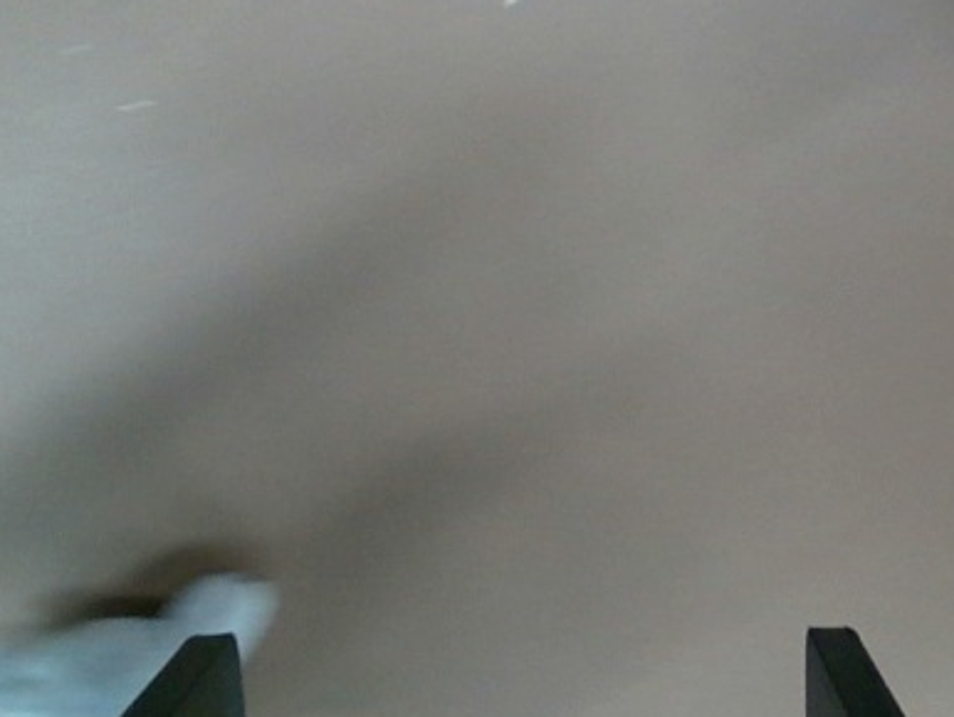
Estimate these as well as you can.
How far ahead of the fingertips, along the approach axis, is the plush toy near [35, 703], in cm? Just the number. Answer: 21.3
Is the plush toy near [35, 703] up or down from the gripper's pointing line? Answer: down
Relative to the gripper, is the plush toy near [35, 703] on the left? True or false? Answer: true
